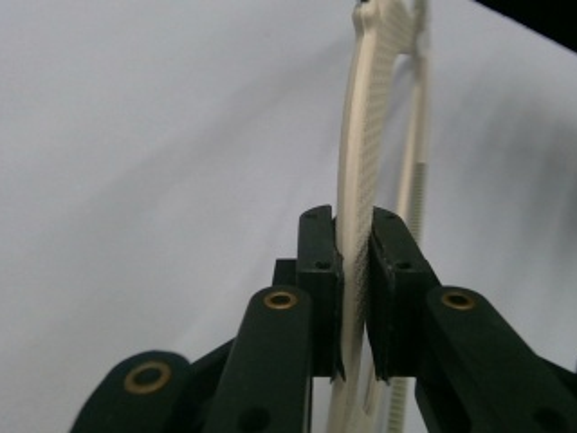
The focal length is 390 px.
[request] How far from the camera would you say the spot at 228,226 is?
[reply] About 18.9 cm.
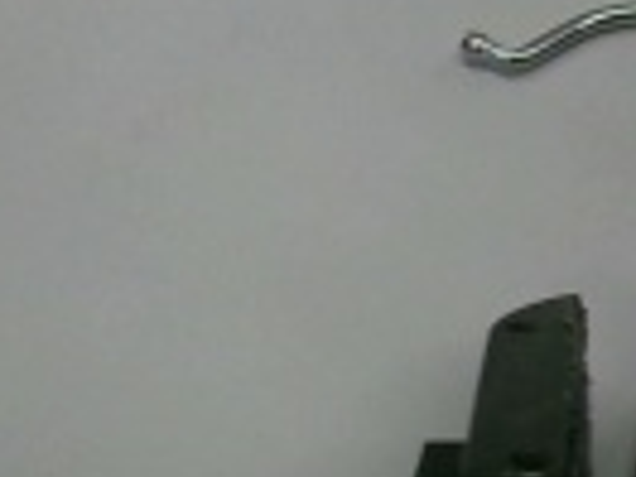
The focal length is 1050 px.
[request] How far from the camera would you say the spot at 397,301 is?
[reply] About 11.9 cm.
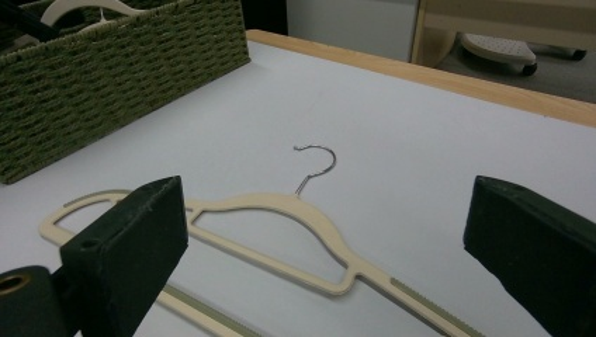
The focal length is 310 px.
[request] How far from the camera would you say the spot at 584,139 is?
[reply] About 30.8 cm.
